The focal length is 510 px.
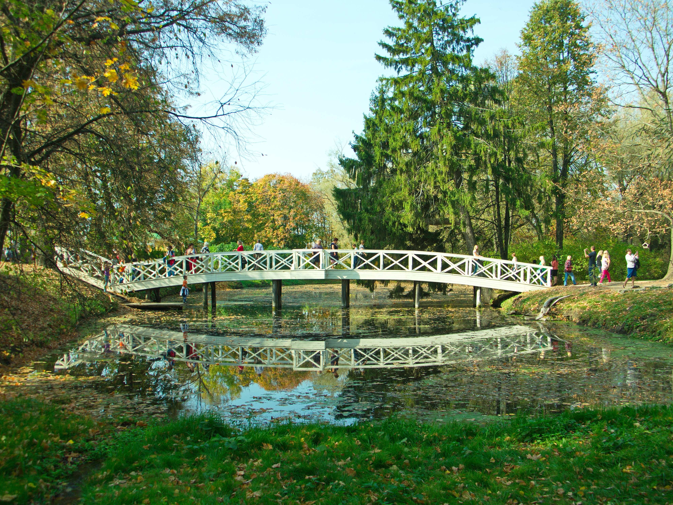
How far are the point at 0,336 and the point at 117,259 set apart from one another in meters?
2.53

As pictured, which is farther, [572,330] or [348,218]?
[348,218]

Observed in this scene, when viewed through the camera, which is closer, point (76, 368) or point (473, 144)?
point (76, 368)

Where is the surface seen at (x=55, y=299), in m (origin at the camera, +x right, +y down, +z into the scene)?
(-8.36, 1.41, 15.02)

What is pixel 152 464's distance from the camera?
16.5ft

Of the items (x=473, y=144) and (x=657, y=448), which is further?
(x=473, y=144)

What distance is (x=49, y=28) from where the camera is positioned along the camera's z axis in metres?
6.60

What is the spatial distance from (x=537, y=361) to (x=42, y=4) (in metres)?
11.0

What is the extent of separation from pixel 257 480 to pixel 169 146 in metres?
6.53

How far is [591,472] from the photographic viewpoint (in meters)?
4.56

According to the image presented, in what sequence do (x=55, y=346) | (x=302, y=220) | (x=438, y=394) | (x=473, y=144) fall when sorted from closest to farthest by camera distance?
(x=438, y=394), (x=55, y=346), (x=473, y=144), (x=302, y=220)

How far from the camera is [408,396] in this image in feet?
26.8

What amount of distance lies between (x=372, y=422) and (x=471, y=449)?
1.64 meters

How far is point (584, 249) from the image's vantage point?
82.1 feet

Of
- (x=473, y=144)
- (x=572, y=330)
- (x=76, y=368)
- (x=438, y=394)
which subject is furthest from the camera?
(x=473, y=144)

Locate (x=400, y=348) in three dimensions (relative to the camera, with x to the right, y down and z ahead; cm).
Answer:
(159, 241, 1266)

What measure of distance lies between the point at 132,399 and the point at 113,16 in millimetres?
5983

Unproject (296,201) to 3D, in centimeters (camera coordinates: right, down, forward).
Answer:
(-339, -430, 4302)

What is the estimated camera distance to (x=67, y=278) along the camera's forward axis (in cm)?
874

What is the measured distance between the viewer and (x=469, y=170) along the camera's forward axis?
2212cm

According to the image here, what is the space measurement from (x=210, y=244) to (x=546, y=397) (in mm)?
33449

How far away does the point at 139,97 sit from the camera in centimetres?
846

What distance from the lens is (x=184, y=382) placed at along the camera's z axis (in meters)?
9.21
